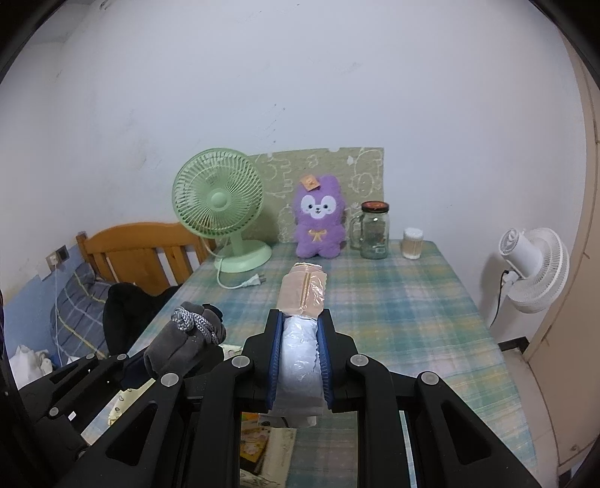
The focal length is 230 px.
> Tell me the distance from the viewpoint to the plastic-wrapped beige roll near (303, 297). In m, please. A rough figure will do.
0.12 m
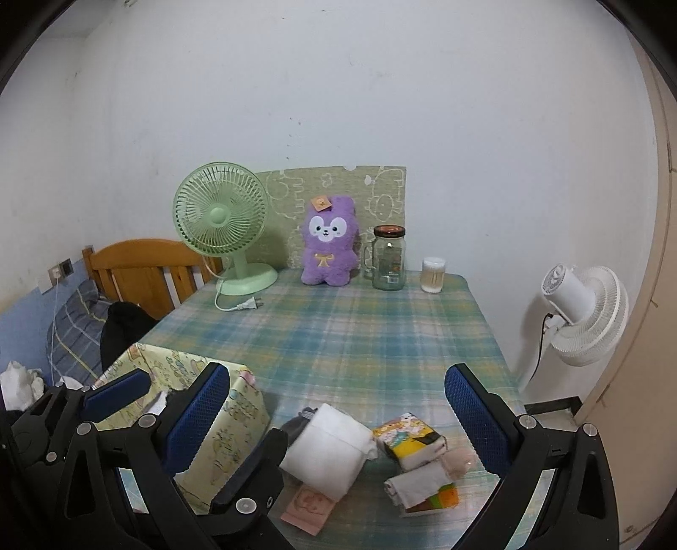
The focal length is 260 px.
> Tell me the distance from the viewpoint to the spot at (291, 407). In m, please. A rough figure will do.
0.32 m
